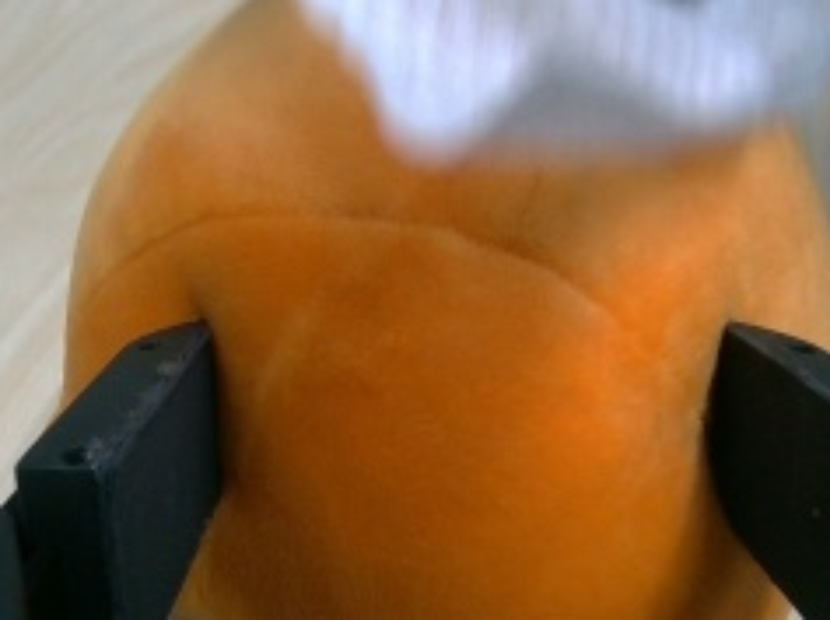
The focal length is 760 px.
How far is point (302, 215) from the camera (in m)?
0.085
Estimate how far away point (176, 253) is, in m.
0.093
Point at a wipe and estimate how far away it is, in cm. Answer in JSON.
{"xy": [516, 40], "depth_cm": 8.3}
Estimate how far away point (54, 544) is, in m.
0.067
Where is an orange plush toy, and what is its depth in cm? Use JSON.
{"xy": [474, 558], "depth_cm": 8.2}
